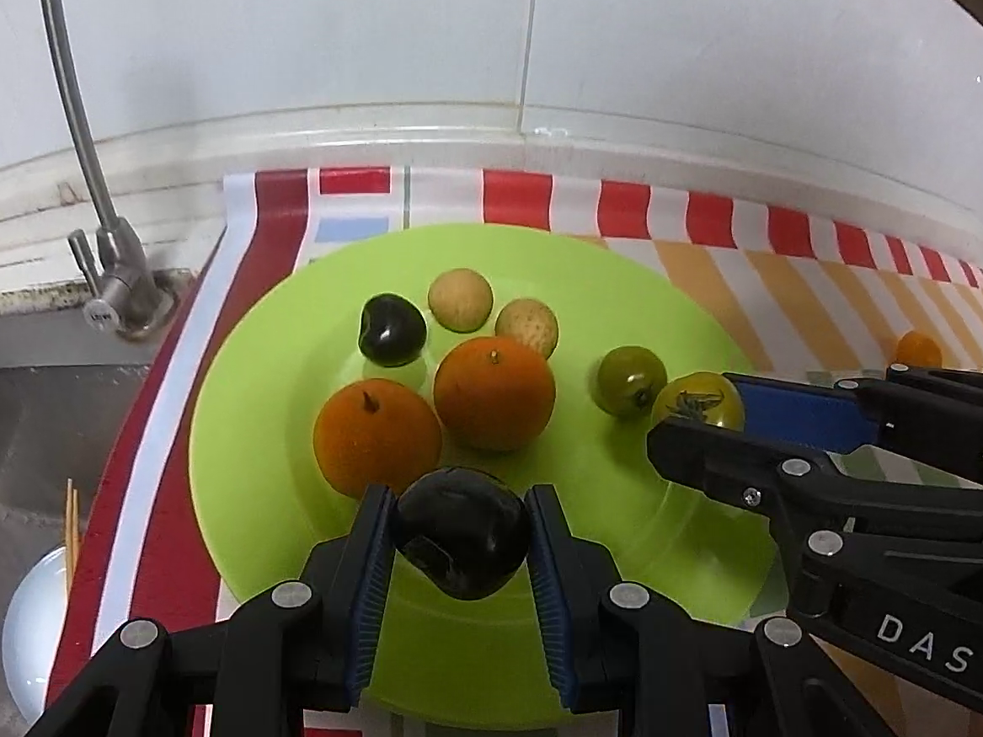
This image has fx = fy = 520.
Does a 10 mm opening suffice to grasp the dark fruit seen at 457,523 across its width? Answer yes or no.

no

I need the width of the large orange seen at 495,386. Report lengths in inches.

The large orange seen at 495,386: about 1.6 in.

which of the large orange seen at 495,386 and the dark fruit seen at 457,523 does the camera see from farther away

I'd go with the large orange.

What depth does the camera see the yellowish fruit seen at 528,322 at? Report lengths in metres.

Around 0.198 m.

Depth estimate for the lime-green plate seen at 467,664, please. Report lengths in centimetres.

About 12.2 cm from the camera.

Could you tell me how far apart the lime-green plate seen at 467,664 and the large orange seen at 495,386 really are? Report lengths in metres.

That's roughly 0.085 m.

